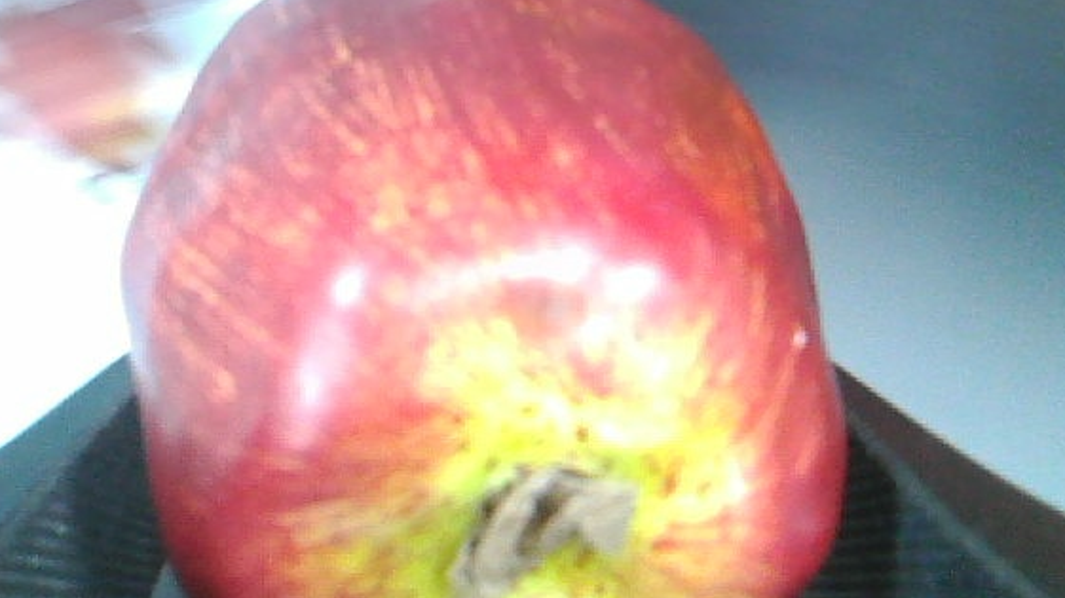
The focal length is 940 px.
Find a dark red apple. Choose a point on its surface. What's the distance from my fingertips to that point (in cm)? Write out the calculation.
Where the fingertips would meet: at (473, 412), depth ≈ 12.0 cm
Dark red apple: at (485, 376), depth ≈ 7.9 cm
Ahead = object depth − fingertip depth = 7.9 − 12.0 = -4.1 cm
Right of the fingertips ≈ 0.1 cm
Down from the fingertips ≈ -1.3 cm
Straight-line distance = √(ahead² + right² + down²) = √((-4.1)² + 0.1² + (-1.3)²) = 4.3 cm
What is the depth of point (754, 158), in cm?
9.3
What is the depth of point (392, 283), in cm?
7.8
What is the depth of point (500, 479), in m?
0.080
